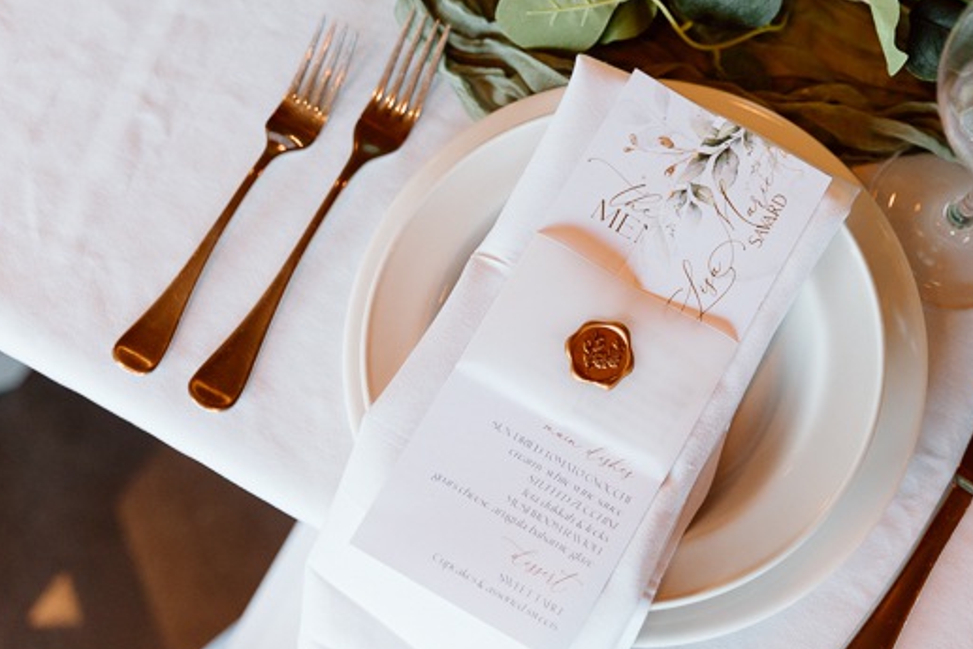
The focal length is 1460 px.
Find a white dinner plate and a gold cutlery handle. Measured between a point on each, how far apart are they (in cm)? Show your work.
White dinner plate: pixel (774, 418), depth ≈ 66.0 cm
Gold cutlery handle: pixel (258, 318), depth ≈ 69.1 cm
Offset in the image plane ≈ 24.5 cm
Depth offset = 69.1 - 66.0 = 3.1 cm
Total distance = √(offset in the image plane² + depth offset²) = √(24.5² + 3.1²) = 24.7 cm
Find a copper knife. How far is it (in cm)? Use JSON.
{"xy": [957, 499], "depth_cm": 67.4}
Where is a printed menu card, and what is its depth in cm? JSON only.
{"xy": [590, 367], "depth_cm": 59.2}
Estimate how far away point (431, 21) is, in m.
0.713
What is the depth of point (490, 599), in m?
0.585
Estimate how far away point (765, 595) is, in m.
0.641
